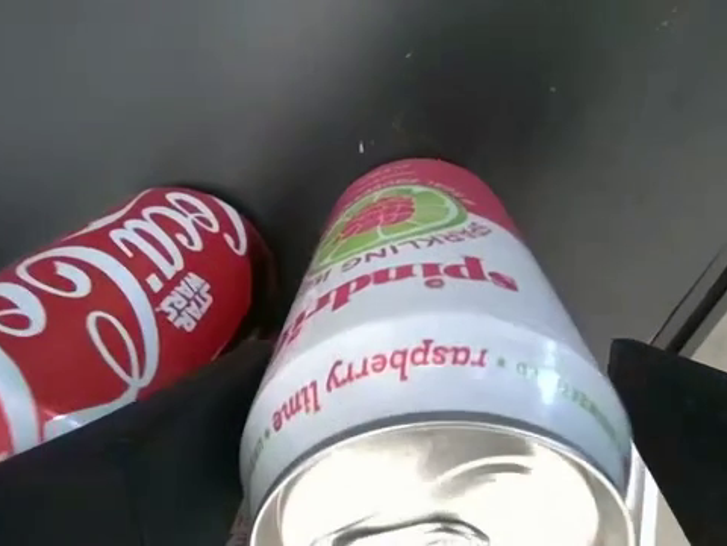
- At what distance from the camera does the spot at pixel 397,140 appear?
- 165mm
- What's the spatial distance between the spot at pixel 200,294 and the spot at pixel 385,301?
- 75mm
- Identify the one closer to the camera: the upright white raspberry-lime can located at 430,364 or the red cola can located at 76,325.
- the upright white raspberry-lime can
